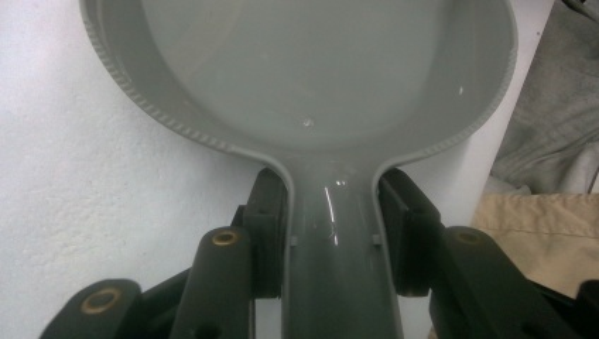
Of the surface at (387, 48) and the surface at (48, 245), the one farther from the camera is the surface at (387, 48).
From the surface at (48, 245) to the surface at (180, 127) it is 7.6 cm.
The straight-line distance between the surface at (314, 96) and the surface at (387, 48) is 5.2 cm.
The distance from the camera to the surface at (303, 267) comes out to 7.8 cm.
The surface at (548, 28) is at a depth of 34.6 cm.
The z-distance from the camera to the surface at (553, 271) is 21.9 cm.
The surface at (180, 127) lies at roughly 8.8 cm from the camera.
